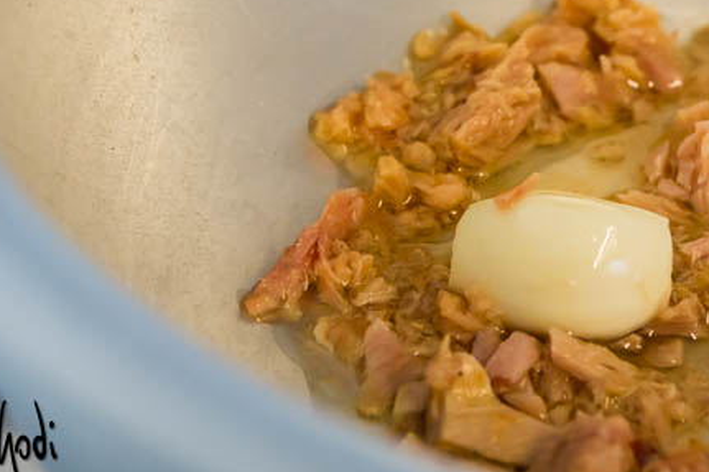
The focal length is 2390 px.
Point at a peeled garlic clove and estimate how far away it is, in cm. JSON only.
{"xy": [566, 262], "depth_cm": 29.9}
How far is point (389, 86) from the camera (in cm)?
33.4
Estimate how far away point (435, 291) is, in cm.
31.0
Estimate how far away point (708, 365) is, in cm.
30.7
